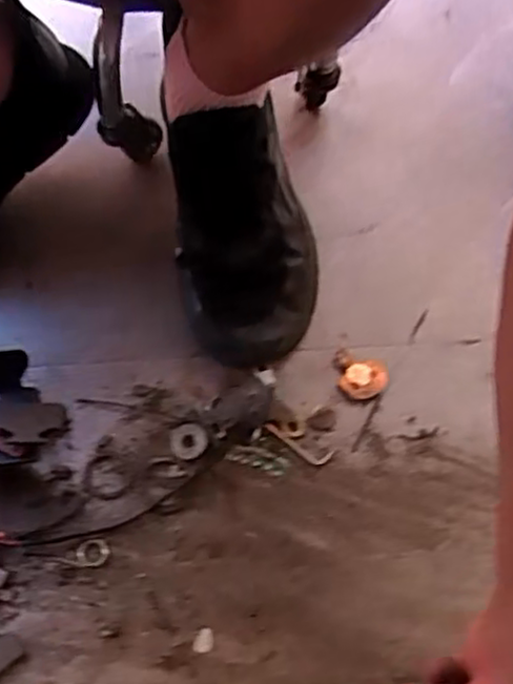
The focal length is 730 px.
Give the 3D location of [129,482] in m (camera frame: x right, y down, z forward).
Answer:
(-0.092, 0.102, 0.511)

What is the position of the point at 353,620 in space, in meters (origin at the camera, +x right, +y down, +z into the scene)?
(0.064, 0.184, 0.467)

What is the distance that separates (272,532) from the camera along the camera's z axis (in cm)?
50.0

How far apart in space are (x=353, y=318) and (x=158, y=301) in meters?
0.161

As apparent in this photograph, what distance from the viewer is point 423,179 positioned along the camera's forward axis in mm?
694

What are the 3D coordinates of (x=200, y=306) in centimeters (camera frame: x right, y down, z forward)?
(-4.4, -2.6, 56.4)

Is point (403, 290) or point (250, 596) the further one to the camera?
point (403, 290)

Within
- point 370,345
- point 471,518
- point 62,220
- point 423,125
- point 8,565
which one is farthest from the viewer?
point 423,125

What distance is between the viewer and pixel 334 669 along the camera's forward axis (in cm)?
45.1

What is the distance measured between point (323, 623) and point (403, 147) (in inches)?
17.60

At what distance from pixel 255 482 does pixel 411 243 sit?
25.9 centimetres

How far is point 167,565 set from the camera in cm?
48.1

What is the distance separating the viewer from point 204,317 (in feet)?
1.844

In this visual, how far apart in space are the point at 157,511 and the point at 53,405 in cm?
11.8

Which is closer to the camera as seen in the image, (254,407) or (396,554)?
(396,554)

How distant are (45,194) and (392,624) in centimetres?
46.5

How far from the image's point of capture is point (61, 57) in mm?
615

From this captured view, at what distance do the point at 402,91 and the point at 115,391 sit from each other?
0.417 m

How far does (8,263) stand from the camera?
24.11 inches

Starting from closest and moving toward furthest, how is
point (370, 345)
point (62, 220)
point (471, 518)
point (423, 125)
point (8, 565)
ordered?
point (8, 565) → point (471, 518) → point (370, 345) → point (62, 220) → point (423, 125)

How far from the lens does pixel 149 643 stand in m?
0.452

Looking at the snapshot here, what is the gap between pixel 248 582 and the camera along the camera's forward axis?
476mm

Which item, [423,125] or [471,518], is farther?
[423,125]
